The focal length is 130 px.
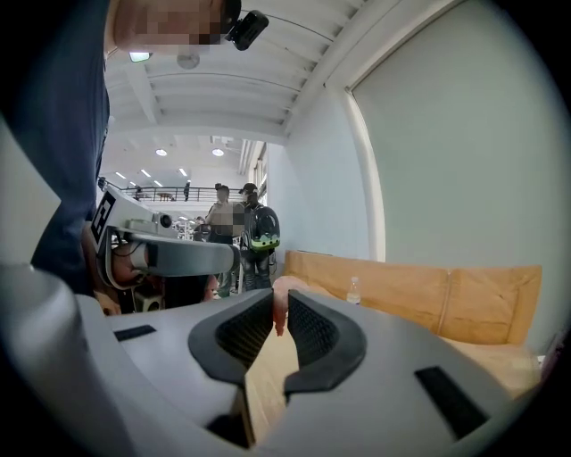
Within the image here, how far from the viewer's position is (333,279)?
3.232 feet

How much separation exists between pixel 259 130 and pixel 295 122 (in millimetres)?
556

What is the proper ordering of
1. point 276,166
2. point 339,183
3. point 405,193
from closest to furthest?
point 405,193, point 339,183, point 276,166

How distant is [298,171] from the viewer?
1.681m

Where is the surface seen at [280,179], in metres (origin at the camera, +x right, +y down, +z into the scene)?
(-0.063, -0.799, 2.310)

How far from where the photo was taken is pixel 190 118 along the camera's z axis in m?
1.386

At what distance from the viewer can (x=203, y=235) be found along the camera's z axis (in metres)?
2.170

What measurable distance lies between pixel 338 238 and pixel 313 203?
486 millimetres

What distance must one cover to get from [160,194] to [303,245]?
881.8 centimetres

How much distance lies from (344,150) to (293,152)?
1.034 m

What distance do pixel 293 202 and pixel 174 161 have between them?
723.1 centimetres

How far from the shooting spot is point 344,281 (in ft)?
2.869

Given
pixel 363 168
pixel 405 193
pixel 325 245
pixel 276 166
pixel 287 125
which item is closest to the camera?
pixel 405 193

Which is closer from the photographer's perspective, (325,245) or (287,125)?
(325,245)

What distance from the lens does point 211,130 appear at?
1553 mm

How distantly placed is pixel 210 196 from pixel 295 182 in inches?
252.33

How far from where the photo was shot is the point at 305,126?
146.7 centimetres

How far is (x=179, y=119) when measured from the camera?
1332 millimetres

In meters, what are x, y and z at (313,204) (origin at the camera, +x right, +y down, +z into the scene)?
(0.303, -0.209, 1.360)

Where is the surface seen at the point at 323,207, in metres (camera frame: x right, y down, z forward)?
(0.362, -0.162, 1.210)

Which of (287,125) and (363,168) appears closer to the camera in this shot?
(363,168)

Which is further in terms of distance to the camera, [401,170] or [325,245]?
[325,245]

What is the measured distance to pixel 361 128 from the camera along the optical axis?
90.7cm
